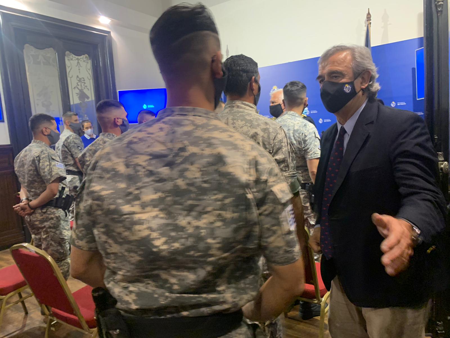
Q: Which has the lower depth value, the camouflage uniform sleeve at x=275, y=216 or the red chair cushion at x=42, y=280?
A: camouflage uniform sleeve
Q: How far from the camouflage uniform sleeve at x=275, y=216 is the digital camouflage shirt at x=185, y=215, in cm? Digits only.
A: 21.2
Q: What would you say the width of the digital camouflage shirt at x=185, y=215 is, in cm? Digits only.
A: 52.1
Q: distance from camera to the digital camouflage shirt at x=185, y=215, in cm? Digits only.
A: 96.6
